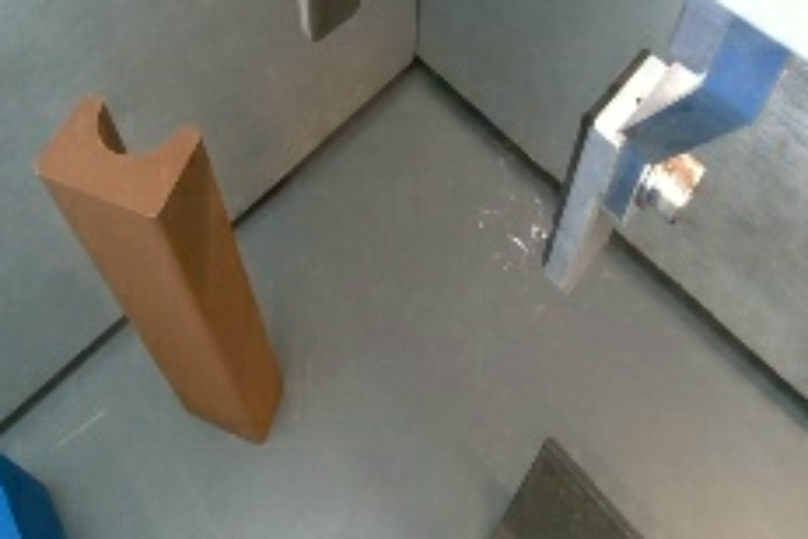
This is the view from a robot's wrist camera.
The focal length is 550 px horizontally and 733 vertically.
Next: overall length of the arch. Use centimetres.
15.2 centimetres

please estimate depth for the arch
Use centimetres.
18.3 centimetres

